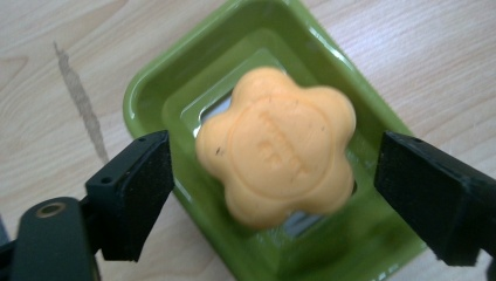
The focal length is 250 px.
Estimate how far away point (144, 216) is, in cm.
7.4
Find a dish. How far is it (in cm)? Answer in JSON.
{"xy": [353, 245], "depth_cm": 12.0}
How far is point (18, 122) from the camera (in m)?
0.155
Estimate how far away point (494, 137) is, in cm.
12.8
